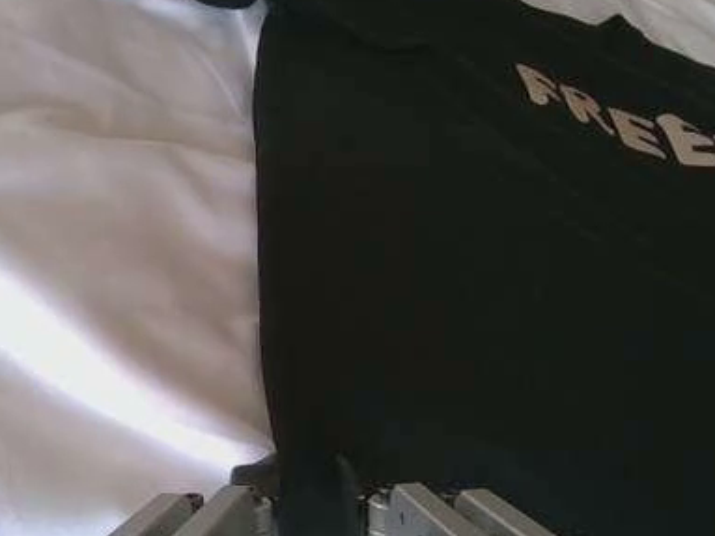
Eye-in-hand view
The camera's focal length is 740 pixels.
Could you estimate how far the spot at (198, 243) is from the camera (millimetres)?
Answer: 269 mm
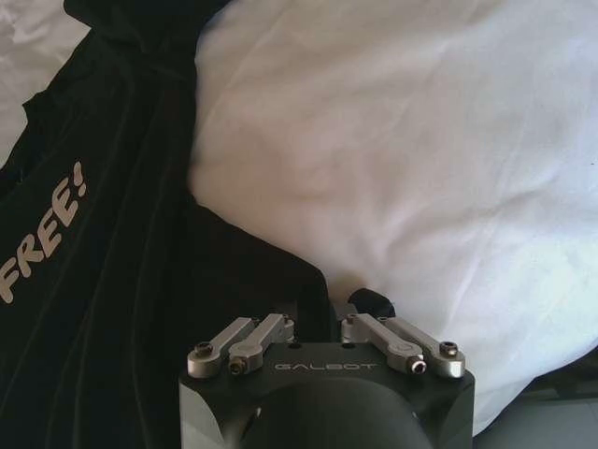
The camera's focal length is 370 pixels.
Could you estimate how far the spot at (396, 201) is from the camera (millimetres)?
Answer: 221 mm
